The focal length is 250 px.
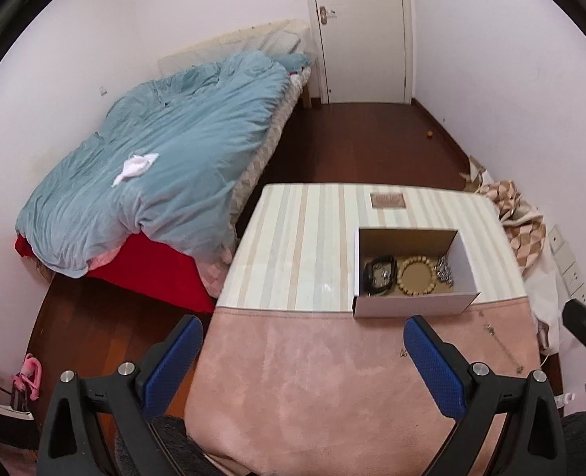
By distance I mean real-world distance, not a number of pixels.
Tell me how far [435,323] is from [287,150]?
5.000 ft

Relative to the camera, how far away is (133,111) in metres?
1.292

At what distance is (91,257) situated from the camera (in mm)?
428

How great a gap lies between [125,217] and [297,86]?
4.351ft

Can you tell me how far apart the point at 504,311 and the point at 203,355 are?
50.4 cm

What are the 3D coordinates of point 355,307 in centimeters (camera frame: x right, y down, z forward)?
(8.5, 9.4, 32.0)

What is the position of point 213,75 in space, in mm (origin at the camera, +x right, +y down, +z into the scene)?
(-602, -1214, 1479)

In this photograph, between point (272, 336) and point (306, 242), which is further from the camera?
point (306, 242)

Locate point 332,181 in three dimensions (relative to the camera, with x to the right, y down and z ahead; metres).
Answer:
(0.215, -0.311, 1.313)

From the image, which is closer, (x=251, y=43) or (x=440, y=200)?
(x=440, y=200)

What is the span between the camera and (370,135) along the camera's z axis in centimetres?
163.7

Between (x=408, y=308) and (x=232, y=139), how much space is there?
0.539 m

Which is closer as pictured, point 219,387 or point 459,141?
point 219,387

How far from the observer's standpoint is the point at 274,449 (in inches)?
9.05

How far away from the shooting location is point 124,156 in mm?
704

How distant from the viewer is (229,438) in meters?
0.243

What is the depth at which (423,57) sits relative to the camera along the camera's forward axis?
1.468 m

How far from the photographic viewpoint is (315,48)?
173.7cm

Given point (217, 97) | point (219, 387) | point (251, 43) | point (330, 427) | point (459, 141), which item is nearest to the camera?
point (330, 427)

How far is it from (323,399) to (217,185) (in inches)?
17.16

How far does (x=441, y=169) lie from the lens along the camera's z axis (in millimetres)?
1273

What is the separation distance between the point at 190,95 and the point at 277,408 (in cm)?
171.8

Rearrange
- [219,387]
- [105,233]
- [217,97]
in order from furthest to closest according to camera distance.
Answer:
[217,97] → [105,233] → [219,387]
